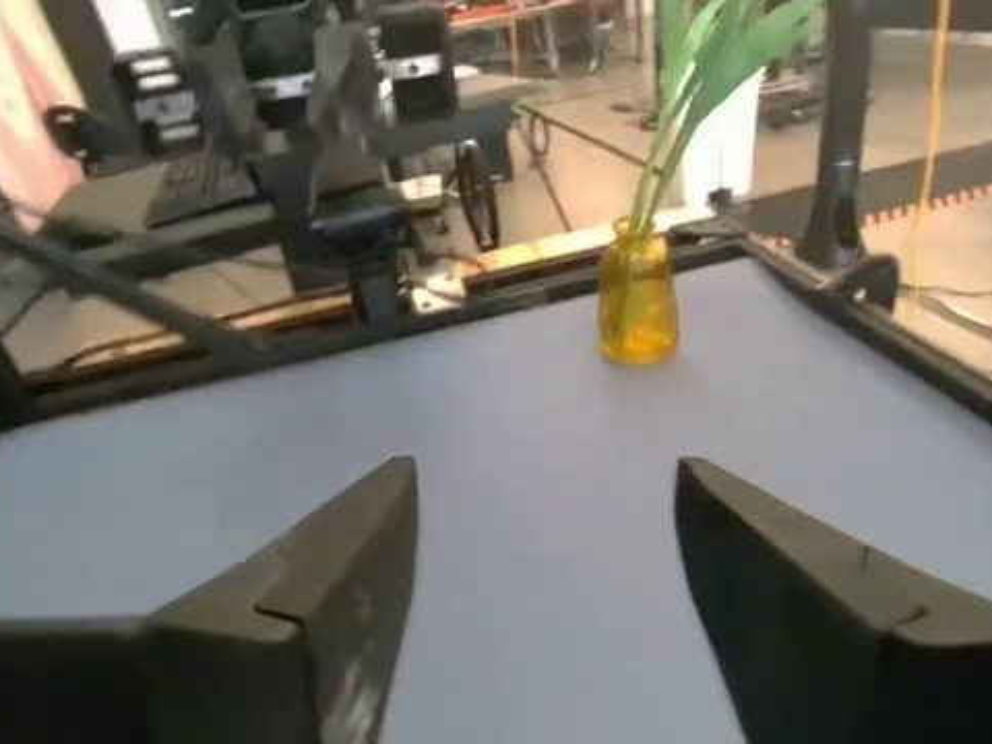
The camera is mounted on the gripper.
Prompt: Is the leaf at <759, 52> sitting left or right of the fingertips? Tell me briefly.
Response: Right.

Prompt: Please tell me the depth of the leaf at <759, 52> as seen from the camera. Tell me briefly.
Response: The camera is 16.1 in from the leaf at <759, 52>.

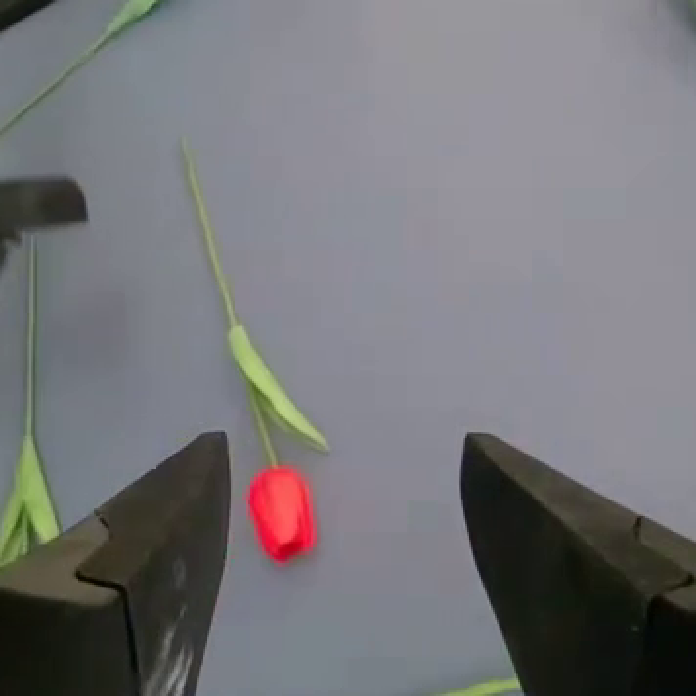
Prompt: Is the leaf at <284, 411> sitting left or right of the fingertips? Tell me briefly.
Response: Left.

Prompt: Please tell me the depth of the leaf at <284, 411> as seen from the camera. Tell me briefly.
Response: The camera is 14.2 in from the leaf at <284, 411>.

